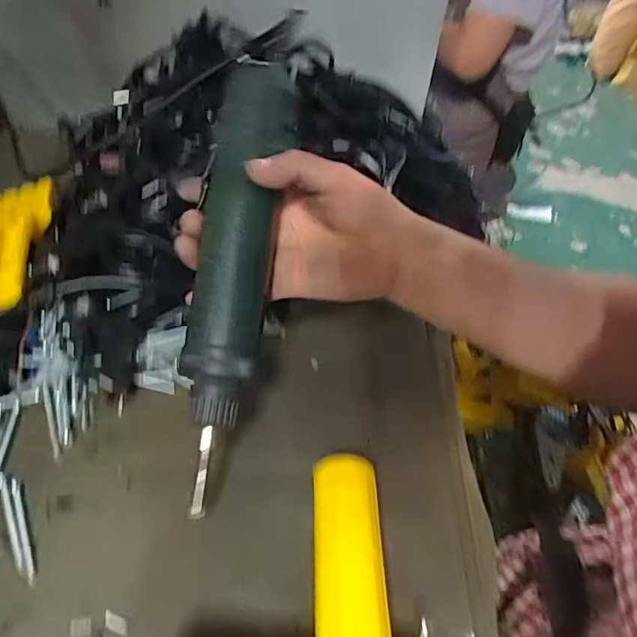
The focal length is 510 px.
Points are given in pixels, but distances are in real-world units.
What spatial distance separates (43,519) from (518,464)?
90.9 centimetres

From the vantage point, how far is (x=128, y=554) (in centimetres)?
26.7

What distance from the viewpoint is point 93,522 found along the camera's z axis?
0.280m

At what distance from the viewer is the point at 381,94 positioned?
1.959 ft

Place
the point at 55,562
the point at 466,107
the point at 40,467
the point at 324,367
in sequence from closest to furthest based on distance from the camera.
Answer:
the point at 55,562 → the point at 40,467 → the point at 324,367 → the point at 466,107

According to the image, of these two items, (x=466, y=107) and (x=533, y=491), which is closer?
(x=533, y=491)

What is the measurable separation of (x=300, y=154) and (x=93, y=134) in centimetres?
30.2

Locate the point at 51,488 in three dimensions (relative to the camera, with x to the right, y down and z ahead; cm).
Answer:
(-15.4, 9.8, 29.5)

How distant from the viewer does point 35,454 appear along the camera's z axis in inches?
12.23

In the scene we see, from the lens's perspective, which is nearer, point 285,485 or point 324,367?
point 285,485

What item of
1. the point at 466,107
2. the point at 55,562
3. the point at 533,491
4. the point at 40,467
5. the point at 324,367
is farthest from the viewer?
the point at 466,107

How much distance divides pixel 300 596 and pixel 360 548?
0.043m

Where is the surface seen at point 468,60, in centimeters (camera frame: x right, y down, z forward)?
(31.0, -53.3, 105.7)

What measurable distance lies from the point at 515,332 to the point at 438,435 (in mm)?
88

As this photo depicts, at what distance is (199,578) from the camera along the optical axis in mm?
257

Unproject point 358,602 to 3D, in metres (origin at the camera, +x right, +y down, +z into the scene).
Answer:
(0.018, 0.124, 0.224)

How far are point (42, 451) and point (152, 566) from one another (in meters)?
0.108

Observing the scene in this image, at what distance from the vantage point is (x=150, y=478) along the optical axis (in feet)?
0.981

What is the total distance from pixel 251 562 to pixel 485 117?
124.1cm

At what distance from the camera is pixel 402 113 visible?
1.936ft

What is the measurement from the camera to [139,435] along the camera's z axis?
324mm

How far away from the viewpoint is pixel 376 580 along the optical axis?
234 mm

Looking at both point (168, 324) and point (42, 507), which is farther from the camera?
point (168, 324)
